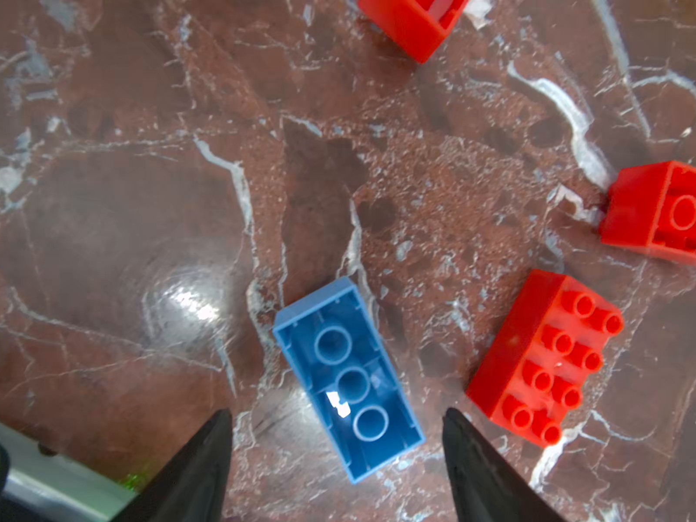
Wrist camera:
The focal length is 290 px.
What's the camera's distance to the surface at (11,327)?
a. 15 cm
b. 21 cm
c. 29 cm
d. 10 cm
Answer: d
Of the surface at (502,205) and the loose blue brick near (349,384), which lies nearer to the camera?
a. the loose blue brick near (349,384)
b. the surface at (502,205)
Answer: a
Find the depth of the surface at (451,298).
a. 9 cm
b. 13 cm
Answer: b
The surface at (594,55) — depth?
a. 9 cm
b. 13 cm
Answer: b
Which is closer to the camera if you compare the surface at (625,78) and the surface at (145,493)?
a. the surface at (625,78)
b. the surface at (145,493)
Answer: b
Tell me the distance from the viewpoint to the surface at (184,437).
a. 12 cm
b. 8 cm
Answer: a
